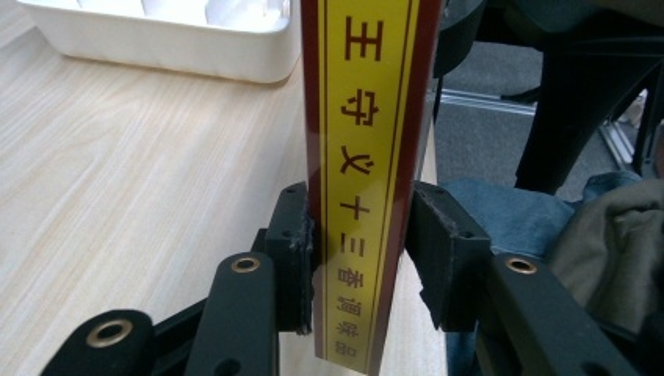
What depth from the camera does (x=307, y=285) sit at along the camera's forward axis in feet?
0.255

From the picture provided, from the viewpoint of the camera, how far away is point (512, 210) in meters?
0.320

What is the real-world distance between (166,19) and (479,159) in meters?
1.078

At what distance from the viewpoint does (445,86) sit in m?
1.381

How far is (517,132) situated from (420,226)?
132.3 centimetres

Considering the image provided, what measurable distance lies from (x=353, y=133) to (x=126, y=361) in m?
0.053

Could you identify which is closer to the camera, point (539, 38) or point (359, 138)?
point (359, 138)

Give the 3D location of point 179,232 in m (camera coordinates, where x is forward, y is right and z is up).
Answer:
(0.196, -0.088, -0.026)

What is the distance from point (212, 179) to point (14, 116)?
0.167 meters

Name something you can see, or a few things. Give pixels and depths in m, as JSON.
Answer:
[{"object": "box", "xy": [364, 157], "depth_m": 0.070}]

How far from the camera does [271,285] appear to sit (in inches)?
2.55

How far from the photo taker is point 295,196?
9.5 cm

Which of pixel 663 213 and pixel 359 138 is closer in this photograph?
pixel 359 138

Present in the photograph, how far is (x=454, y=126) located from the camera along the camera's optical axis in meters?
1.233

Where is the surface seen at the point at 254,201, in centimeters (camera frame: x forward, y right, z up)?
(21.2, -4.9, -0.8)

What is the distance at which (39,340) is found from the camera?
6.18 inches

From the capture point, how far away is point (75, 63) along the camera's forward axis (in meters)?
0.296

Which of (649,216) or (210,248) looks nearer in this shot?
(210,248)
